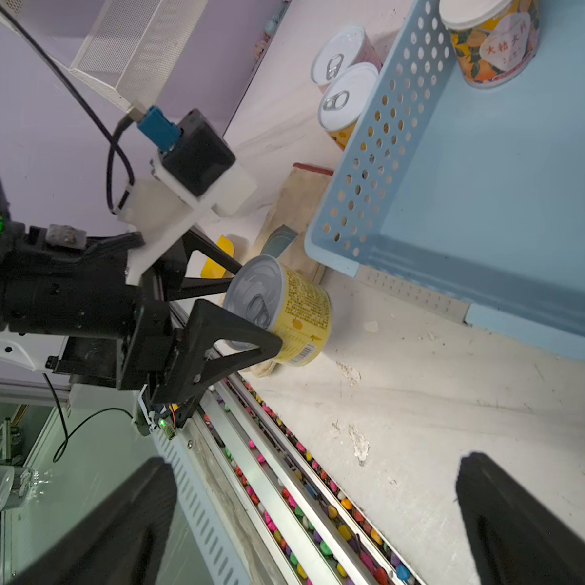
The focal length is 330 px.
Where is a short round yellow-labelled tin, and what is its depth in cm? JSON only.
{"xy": [491, 27], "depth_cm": 26.2}
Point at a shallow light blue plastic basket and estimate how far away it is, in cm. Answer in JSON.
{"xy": [517, 196], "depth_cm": 26.3}
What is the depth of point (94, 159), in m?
0.600
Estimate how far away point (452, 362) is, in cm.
25.6
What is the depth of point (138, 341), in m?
0.186
